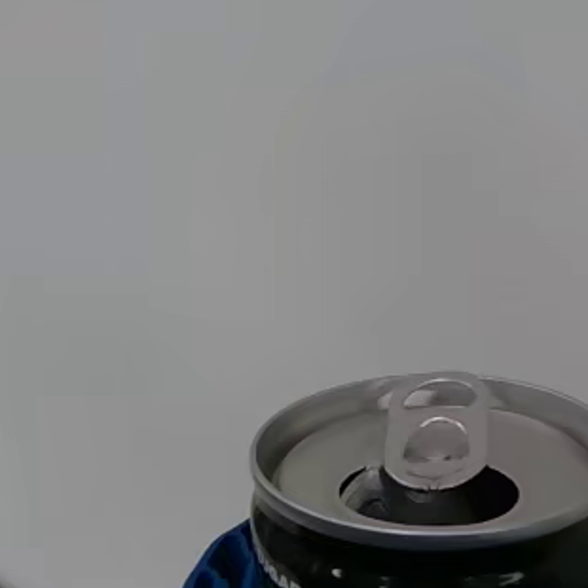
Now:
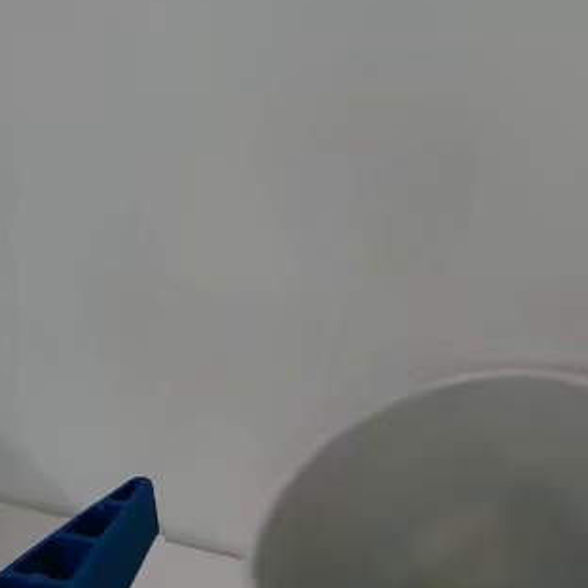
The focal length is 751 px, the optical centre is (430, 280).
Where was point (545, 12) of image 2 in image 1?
out of view
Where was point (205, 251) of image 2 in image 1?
[171, 314]
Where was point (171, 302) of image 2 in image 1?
[112, 368]
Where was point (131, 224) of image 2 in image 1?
[70, 243]
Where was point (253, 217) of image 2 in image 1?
[253, 287]
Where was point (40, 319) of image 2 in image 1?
out of view
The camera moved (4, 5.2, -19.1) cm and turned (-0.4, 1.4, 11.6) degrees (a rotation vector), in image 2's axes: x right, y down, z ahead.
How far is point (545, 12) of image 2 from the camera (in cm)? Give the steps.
Same point in image 1: out of view, so can't triangulate
Estimated depth: about 32.0 cm
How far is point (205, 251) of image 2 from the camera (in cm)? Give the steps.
Same point in image 1: (171, 314)
Lens distortion: small
Corrected for the turn = (171, 314) rotated by (0.4, -1.4, -11.6) degrees = (162, 363)
Shift in y = 363 - 251 = 112 px
Pixels from centre = 363 - 280 = 83 px
Depth = (focal length * move down - pixels from centre * move ahead) / shift = (751 * 5.2 - 83 * (-19.1)) / 112 = (3905.2 - (-1585.3)) / 112 = 5490.5 / 112 = 49.0 cm
